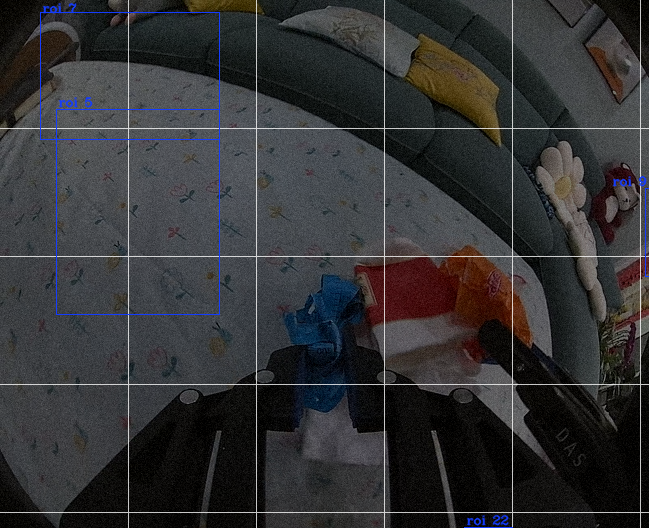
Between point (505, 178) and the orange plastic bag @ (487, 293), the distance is 30.3 inches.
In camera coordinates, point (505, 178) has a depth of 24.5 inches.
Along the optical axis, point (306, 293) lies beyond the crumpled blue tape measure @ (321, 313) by 1.9 inches.
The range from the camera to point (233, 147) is 8.1 inches.
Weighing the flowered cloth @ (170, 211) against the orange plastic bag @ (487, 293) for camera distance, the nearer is the orange plastic bag.
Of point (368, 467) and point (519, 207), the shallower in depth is point (368, 467).
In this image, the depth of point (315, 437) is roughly 5.3 inches.
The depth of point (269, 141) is 8.8 inches.
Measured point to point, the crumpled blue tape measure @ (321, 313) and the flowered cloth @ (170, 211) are 5.3 inches apart.
